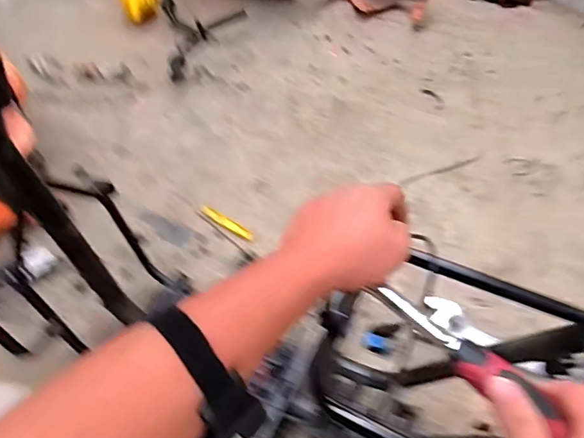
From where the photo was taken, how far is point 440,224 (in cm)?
111.3

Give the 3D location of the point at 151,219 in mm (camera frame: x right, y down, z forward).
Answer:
(-333, -1, 1151)

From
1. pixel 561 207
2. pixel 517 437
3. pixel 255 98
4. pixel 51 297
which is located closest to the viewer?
pixel 517 437

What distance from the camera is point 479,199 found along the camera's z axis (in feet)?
3.87

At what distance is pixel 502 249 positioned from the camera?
106.9cm

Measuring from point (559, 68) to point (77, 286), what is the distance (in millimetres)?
1518

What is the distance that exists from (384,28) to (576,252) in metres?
1.01

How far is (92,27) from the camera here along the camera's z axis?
172.8 cm

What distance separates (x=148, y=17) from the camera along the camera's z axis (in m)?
1.71

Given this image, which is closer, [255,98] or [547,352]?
[547,352]

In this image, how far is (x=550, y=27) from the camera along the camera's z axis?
167.4cm

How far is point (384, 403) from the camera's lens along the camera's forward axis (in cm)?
78.3

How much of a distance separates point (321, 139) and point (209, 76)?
45.8cm

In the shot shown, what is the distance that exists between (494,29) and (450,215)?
920mm

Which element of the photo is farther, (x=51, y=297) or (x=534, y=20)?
(x=534, y=20)

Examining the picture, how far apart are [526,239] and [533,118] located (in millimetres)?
434

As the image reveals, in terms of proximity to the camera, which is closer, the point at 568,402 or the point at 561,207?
the point at 568,402

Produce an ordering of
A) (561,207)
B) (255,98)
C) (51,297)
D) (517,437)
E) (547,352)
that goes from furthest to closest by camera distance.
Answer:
(255,98) → (561,207) → (51,297) → (547,352) → (517,437)

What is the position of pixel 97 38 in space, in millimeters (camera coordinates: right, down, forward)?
(-684, -635, 1693)

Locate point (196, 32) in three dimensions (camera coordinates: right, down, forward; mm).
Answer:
(-330, -645, 1668)

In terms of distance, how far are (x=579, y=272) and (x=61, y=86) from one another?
1.55m

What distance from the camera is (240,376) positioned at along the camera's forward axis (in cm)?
32.4

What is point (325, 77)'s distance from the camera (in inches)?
58.76
